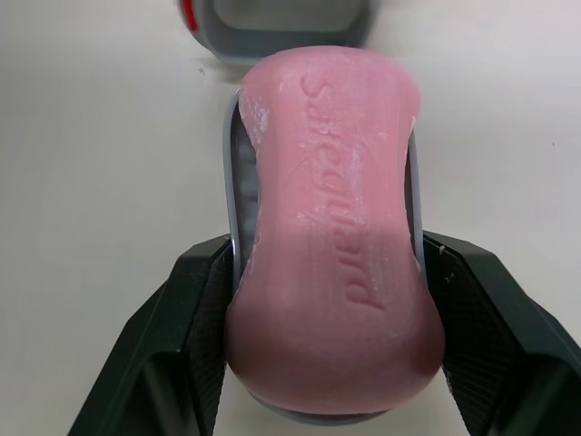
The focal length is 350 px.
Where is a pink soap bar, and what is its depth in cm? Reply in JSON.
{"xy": [336, 331], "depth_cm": 6.7}
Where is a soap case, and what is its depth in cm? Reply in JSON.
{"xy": [206, 27], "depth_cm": 11.9}
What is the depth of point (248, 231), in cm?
9.1
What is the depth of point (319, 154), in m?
0.078
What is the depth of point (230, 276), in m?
0.085
